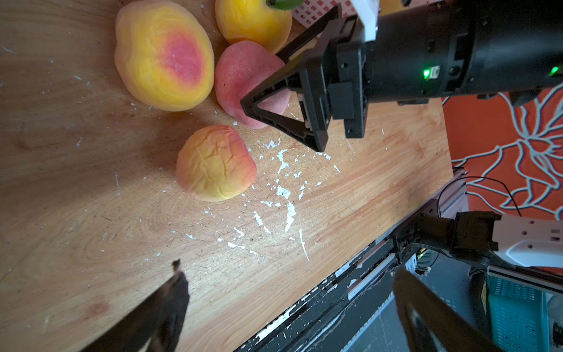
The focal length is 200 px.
- Is the claim 'the basket located at column 517, row 302 is not on the left side of the photo' correct?
- yes
- Would the centre of the photo get closer to the basket located at column 517, row 302 if the basket located at column 517, row 302 were nudged slightly rightward?
- no
